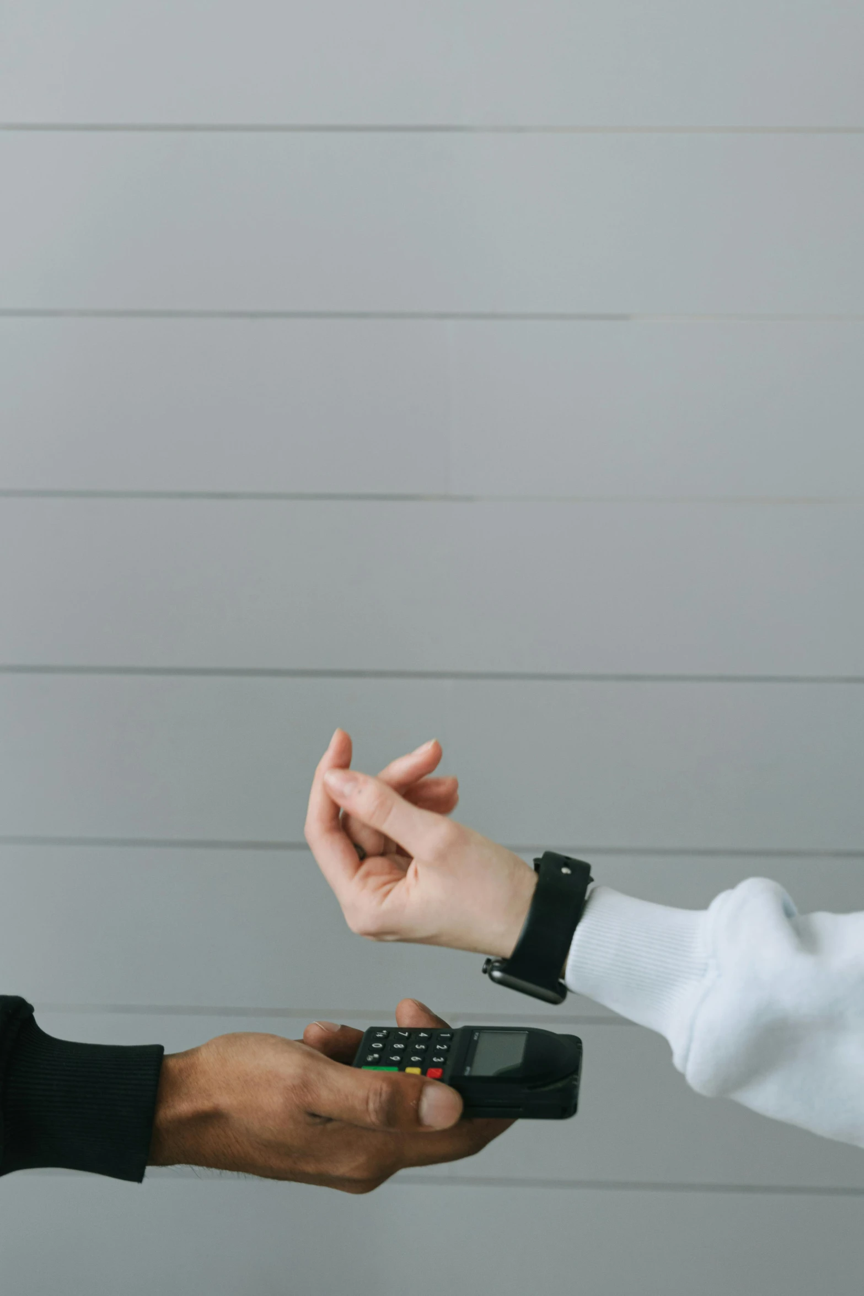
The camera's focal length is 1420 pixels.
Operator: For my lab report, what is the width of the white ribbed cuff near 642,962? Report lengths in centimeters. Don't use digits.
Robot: Eight centimetres.
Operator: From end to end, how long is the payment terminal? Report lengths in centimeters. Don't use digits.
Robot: Twelve centimetres.
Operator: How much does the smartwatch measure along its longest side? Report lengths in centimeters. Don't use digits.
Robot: Seven centimetres.
